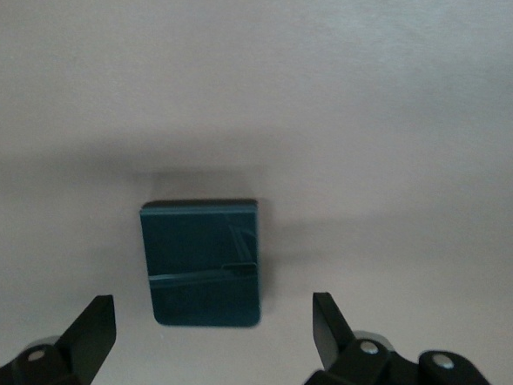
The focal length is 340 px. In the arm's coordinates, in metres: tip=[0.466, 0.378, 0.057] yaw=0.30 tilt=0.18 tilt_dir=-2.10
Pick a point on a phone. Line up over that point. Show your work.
Phone: at (203, 261)
Where the gripper would land: (226, 260)
Gap right in the picture ≈ -0.014 m
Gap up in the picture ≈ -0.002 m
Picture right, in the arm's axes = (cos(yaw), sin(yaw)) = (cos(0.30), sin(0.30)) = (0.955, 0.296)
Picture up, in the arm's axes = (-sin(yaw), cos(yaw)) = (-0.296, 0.955)
Move = gap right × picture right + gap up × picture up = -0.014 × (0.955, 0.296) + (-0.002) × (-0.296, 0.955) = (-0.013, -0.006) m
New position = tip + move = (0.466, 0.378) + (-0.013, -0.006) = (0.453, 0.372) m
Length of the move = √((-0.013)² + (-0.006)²) = 0.014 m
Already lined up (within 0.02 m)? 0.014 < 0.02, so yes
